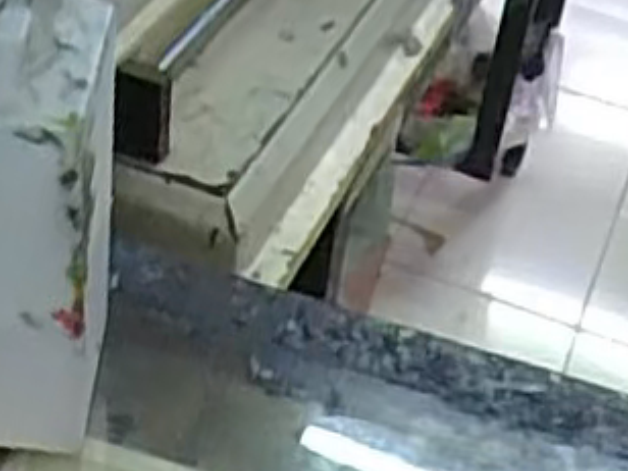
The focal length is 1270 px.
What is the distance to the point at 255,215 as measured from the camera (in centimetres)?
76.3

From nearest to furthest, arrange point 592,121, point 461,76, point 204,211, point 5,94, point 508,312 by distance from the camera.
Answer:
point 5,94 < point 204,211 < point 461,76 < point 508,312 < point 592,121

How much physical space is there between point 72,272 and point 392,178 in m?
1.278

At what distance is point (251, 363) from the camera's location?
0.634 meters

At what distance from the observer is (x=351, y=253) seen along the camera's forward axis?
1684mm

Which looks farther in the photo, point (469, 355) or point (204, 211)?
point (204, 211)

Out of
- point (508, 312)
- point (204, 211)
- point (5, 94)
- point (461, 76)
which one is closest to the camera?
point (5, 94)

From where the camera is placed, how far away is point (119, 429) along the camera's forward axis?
0.615 m

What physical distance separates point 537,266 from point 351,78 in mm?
1236

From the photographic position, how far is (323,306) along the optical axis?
660 mm

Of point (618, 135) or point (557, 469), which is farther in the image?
point (618, 135)

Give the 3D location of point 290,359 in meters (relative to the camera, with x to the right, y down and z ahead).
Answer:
(-0.012, 0.063, 0.641)

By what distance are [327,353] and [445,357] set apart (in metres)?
0.059

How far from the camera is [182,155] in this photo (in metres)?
0.740

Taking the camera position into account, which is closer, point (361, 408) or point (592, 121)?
point (361, 408)

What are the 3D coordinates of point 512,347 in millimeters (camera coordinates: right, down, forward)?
(279, 158, 1814)

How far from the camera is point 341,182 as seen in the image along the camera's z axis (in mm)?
842

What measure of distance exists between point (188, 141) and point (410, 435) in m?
0.237

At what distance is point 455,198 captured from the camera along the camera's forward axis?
6.115ft

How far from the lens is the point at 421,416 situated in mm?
623

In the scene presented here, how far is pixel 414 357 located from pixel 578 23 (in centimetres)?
174.3

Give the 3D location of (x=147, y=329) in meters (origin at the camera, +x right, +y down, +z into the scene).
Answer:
(-0.084, 0.048, 0.639)

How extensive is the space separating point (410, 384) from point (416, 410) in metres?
0.017
